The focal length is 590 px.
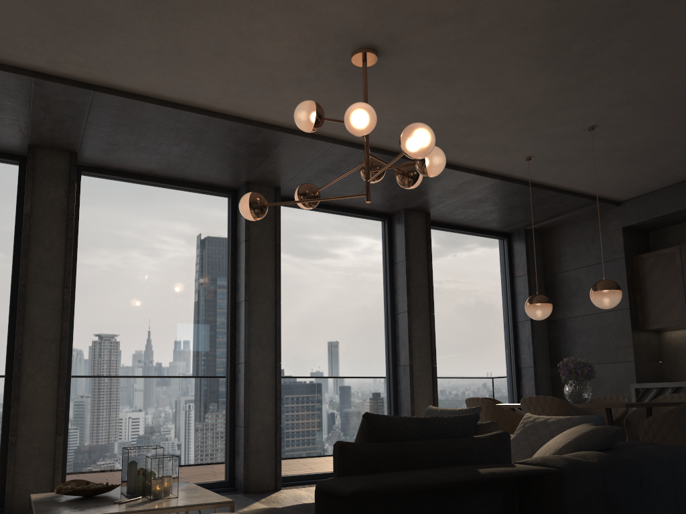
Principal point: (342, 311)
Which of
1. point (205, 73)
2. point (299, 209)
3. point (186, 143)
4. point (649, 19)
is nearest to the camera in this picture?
point (649, 19)

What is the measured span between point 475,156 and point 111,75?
125 inches

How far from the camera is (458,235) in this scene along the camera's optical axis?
7.56 meters

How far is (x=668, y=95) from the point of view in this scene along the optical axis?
445cm

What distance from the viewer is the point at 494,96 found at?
174 inches

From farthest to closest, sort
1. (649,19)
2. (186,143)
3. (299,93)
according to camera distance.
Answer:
(186,143)
(299,93)
(649,19)

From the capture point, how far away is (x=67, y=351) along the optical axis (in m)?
4.89

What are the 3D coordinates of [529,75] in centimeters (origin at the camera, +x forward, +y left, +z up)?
(414, -131, 165)

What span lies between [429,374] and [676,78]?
3703mm

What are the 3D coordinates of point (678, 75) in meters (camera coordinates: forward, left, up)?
(4.19, -2.38, 1.67)

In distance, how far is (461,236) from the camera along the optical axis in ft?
24.9

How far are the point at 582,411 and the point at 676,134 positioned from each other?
9.03 feet

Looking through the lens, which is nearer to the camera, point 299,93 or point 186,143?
point 299,93

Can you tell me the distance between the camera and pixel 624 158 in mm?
5632

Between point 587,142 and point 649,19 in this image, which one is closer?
point 649,19

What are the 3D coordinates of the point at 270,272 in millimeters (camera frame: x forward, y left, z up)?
(5916, 720, 392)

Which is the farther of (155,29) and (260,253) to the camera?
(260,253)

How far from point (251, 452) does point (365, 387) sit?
1576 millimetres

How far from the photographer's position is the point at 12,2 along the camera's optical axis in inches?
130

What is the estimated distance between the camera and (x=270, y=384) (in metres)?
5.75

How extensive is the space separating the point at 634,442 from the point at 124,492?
8.90 feet

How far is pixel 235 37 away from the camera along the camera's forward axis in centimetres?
365

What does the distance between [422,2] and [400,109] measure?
49.1 inches
